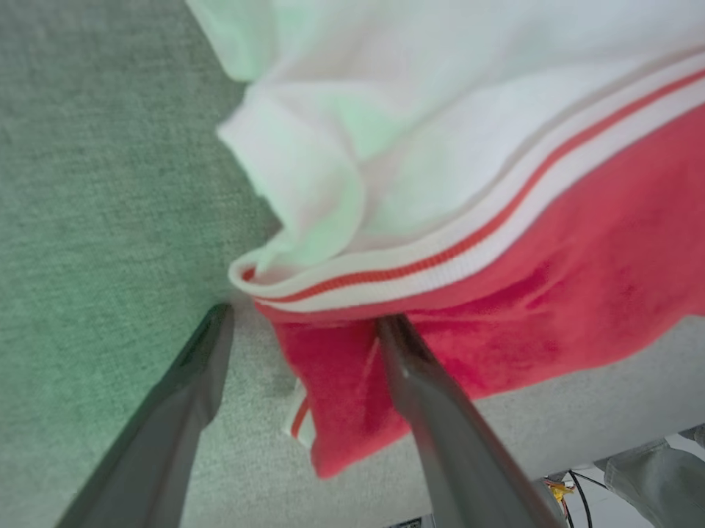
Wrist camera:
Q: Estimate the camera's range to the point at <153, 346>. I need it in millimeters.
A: around 95 mm
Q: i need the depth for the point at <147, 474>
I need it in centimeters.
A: around 5.6 cm
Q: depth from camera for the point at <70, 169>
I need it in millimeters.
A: around 73 mm
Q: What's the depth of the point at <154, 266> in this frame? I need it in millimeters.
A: around 86 mm
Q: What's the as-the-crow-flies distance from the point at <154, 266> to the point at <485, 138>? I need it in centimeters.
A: around 8.4 cm
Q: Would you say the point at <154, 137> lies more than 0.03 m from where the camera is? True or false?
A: true
